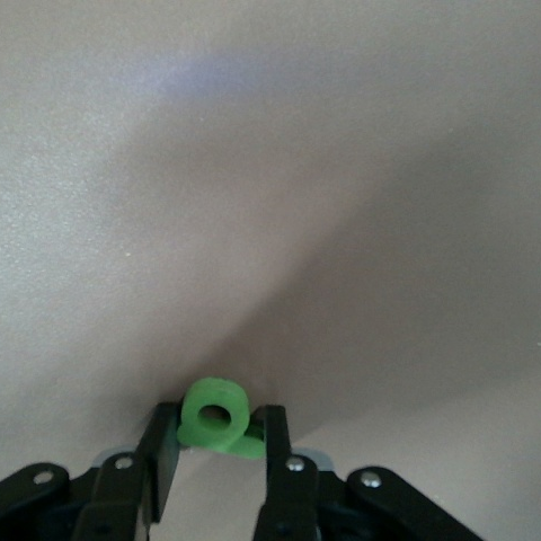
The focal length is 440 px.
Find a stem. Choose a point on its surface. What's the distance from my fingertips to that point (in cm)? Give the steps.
Where the fingertips would meet: at (223, 431), depth ≈ 16.4 cm
Stem: at (198, 406), depth ≈ 14.9 cm
Forward = object depth − fingertip depth = 14.9 − 16.4 = -1.5 cm
Right of the fingertips ≈ -0.7 cm
Down from the fingertips ≈ -1.4 cm
Straight-line distance = √(forward² + right² + down²) = √((-1.5)² + (-0.7)² + (-1.4)²) = 2.2 cm
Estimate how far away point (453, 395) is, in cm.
16.4
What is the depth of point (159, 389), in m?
0.15
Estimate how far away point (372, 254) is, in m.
0.15
